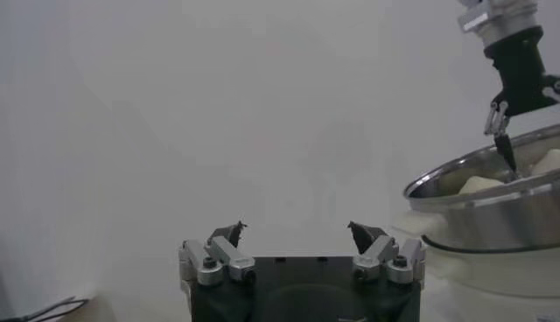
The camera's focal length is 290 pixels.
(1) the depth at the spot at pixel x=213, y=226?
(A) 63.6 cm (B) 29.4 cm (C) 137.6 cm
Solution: A
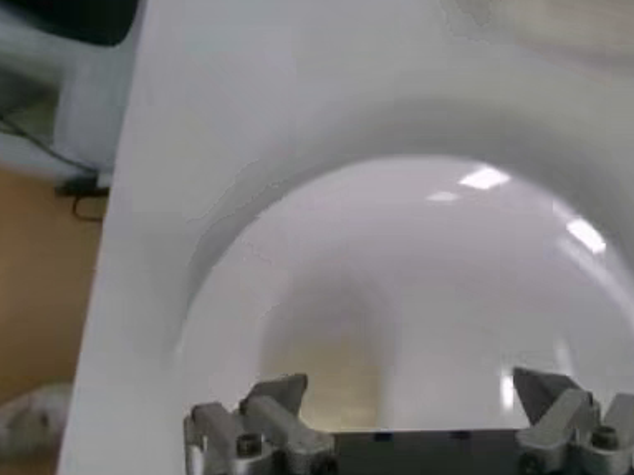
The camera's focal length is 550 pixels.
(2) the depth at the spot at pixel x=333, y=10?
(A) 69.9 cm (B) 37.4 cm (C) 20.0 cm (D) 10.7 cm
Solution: B
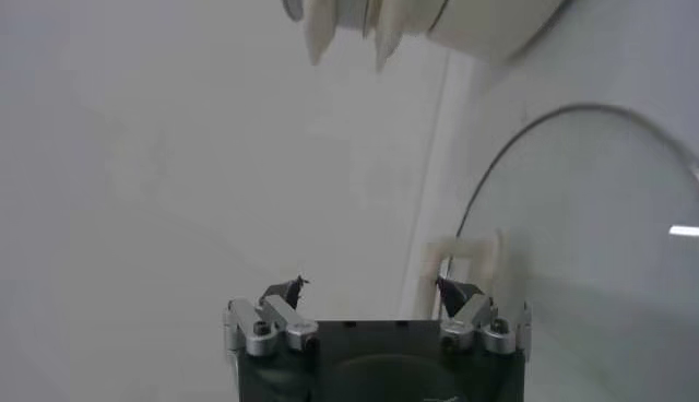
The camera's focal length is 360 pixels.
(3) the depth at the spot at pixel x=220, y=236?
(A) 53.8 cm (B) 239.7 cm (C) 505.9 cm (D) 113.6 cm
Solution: A
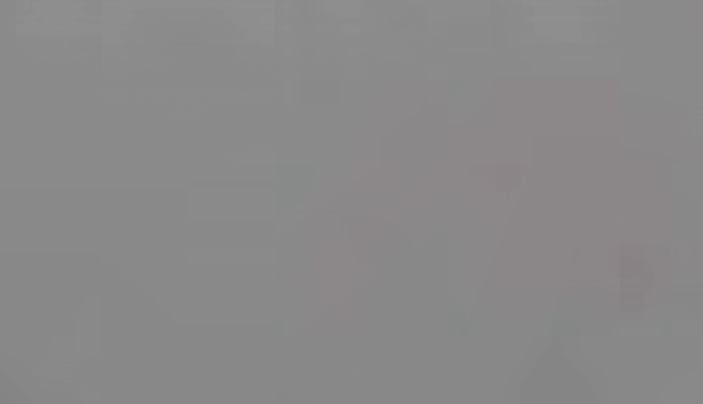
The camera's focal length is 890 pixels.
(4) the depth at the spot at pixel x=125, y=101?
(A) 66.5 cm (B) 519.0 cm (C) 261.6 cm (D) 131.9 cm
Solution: A
